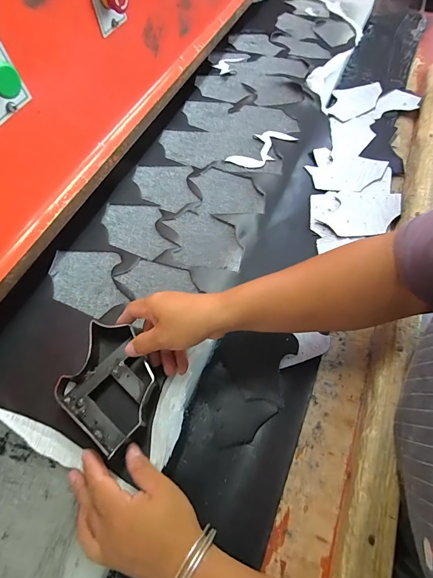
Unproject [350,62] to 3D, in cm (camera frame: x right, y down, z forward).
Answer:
(34.0, -57.7, 77.7)

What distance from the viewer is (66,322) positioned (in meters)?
0.45

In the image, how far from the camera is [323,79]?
683 millimetres

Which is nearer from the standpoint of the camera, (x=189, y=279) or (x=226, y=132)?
(x=189, y=279)

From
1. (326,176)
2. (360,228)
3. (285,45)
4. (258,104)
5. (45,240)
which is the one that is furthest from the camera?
(285,45)

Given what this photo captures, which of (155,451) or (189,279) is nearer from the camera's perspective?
(155,451)

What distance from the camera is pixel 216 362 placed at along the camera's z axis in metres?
0.45

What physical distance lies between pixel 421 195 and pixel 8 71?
1.865 ft

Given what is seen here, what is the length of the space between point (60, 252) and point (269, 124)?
462mm

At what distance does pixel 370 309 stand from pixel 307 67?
2.087 ft

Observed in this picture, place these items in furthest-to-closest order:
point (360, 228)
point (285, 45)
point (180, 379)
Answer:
point (285, 45) → point (360, 228) → point (180, 379)

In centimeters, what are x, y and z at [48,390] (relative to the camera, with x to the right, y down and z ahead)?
(-20.8, 12.3, 41.1)

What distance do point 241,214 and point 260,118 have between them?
0.26 m

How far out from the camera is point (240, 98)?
66.2 centimetres

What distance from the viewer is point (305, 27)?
0.79 m

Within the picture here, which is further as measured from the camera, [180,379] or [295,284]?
[180,379]

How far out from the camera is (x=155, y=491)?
0.33 metres

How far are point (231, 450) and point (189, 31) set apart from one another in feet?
2.40

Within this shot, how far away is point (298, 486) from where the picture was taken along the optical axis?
1.219ft

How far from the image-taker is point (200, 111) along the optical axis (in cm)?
65.0

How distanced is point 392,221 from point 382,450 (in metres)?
0.34

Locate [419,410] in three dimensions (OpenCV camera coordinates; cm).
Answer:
(15.4, 9.1, 25.3)

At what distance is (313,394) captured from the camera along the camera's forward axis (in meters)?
0.41
